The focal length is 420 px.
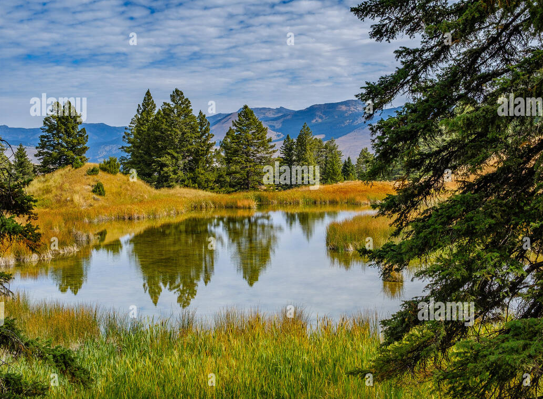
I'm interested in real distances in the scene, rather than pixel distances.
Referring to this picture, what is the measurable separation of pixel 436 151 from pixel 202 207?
3752 centimetres

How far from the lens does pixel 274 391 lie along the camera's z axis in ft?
16.2

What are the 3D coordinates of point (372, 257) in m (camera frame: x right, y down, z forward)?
(1.06, 0.61, 4.32)

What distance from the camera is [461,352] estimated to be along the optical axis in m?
2.71

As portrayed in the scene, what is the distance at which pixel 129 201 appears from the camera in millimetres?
37741

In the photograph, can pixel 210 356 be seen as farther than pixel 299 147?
No

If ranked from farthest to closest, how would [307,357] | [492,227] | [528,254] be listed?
1. [307,357]
2. [528,254]
3. [492,227]

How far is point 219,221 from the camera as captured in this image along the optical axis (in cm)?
3057

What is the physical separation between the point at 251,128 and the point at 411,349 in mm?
52538

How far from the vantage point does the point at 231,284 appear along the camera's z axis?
13808 millimetres

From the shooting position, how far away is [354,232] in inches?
764

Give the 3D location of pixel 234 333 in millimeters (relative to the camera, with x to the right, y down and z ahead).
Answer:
(-686, 2494, 7763)

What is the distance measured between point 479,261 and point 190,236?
21.2 m

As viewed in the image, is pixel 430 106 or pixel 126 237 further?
pixel 126 237

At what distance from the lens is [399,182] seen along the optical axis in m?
5.07

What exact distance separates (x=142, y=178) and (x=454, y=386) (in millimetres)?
54627

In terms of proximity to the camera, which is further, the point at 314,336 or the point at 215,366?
the point at 314,336

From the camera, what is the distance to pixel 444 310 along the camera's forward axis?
3.15 metres

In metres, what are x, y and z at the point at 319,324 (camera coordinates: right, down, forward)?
(0.96, 2.52, 8.32)

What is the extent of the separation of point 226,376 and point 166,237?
1854cm

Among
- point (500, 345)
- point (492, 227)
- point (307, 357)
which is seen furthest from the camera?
point (307, 357)

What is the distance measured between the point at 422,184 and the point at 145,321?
734cm

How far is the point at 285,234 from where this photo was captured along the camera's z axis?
79.6 feet
